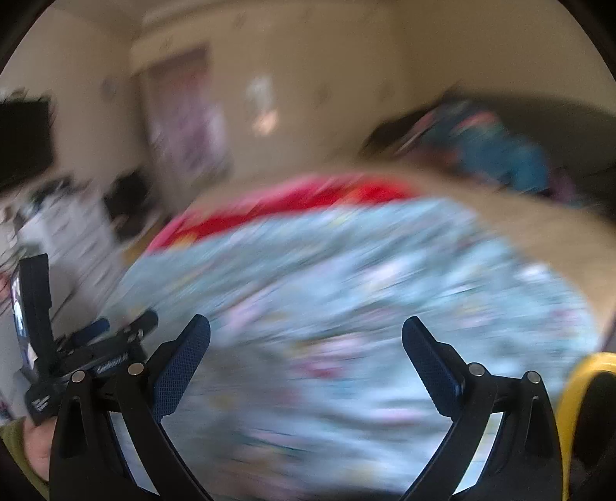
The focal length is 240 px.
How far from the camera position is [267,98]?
224.2cm

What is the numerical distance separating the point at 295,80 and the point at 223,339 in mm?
2783

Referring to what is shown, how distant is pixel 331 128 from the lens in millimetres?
2529

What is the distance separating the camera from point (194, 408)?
203 mm

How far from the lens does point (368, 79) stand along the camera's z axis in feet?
7.467

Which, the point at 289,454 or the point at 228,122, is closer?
the point at 289,454

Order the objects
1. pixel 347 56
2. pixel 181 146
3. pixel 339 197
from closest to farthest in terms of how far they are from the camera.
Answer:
1. pixel 339 197
2. pixel 347 56
3. pixel 181 146

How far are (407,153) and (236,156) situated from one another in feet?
6.193

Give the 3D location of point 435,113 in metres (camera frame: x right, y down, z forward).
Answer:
(0.749, -0.808, 1.082)

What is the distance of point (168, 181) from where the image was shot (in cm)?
238.2

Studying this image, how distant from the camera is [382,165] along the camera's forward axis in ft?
4.454

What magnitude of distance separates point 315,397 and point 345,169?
1.364 metres

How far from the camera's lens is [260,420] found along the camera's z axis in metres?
0.189

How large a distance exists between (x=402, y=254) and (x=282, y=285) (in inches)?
8.68

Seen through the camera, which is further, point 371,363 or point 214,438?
point 371,363

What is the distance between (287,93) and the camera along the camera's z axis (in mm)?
2255

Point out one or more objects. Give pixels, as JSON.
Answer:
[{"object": "yellow-rimmed dark container", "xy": [587, 406]}, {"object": "black screen", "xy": [21, 137]}]

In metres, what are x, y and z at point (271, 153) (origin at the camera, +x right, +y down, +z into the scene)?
(-0.413, -1.112, 2.566)
